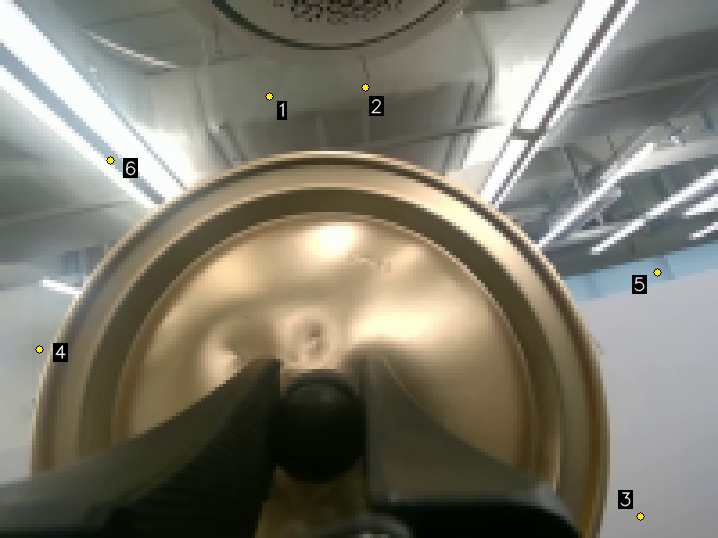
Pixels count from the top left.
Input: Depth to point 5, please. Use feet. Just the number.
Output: 17.5
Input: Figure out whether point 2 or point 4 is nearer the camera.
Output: point 2
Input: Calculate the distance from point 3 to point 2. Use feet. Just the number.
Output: 6.3
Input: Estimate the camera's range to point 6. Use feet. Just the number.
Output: 5.9
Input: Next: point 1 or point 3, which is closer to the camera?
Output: point 3
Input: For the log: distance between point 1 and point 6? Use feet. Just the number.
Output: 2.4
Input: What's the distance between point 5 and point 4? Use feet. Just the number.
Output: 21.8
